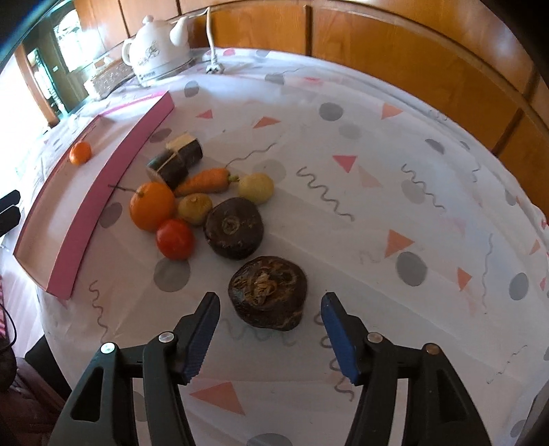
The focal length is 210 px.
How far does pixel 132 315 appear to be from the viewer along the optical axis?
0.129 m

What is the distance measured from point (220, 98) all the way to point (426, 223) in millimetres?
305

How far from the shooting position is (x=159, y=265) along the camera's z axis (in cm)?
14.8

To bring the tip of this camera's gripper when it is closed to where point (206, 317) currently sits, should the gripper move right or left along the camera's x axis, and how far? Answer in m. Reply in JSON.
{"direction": "left", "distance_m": 0.031}

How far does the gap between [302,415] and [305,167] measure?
203 mm

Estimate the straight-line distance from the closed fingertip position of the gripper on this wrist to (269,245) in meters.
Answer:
0.042

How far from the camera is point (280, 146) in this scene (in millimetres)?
203

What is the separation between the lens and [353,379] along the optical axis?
0.199 ft

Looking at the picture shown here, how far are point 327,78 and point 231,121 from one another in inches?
7.14

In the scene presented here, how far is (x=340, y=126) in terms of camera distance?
215 millimetres

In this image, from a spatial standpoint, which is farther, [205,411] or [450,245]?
[450,245]

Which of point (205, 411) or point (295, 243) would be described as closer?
point (205, 411)

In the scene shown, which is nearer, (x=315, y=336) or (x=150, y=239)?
(x=315, y=336)

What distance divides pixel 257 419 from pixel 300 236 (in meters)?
0.136

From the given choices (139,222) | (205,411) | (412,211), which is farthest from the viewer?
(412,211)

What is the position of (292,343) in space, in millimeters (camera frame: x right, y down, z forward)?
(14, 67, 125)

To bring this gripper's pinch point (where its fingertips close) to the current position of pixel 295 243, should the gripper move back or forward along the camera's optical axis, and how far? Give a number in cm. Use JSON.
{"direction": "forward", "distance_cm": 2.7}

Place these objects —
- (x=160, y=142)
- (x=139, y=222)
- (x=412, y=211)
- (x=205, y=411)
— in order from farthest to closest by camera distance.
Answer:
1. (x=160, y=142)
2. (x=412, y=211)
3. (x=139, y=222)
4. (x=205, y=411)

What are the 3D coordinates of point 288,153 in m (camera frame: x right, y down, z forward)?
(0.019, -0.086, 0.198)

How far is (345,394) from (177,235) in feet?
0.520

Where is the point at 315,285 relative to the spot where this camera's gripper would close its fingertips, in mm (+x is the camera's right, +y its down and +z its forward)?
(30, -4, 12)

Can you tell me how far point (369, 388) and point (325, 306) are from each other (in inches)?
2.29

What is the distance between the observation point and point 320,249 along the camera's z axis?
153 mm

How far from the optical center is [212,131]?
0.218 m

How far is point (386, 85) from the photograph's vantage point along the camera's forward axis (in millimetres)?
237

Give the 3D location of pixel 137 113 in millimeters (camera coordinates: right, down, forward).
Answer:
(-223, -213, 255)

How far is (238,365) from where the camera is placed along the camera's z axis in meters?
0.118
